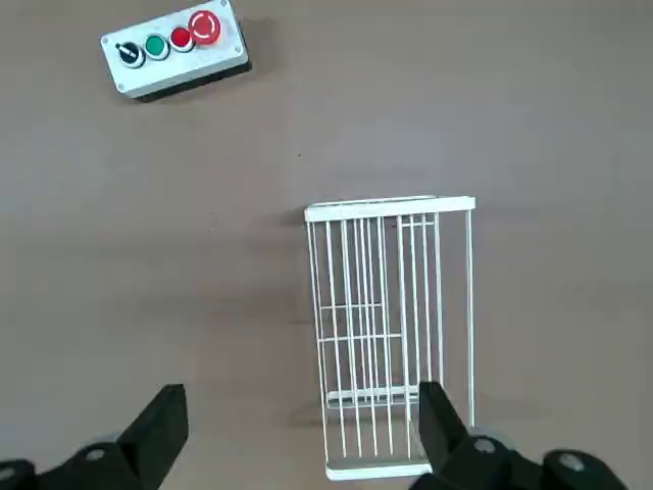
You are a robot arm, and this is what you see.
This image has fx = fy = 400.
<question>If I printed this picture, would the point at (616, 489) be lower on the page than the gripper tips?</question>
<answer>Yep</answer>
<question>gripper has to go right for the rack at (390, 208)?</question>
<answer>Yep</answer>
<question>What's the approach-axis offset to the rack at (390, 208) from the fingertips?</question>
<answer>~0.267 m</answer>
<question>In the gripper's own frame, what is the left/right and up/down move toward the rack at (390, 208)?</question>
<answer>Right by 0.073 m; up by 0.064 m</answer>
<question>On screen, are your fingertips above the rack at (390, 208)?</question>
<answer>Nope</answer>
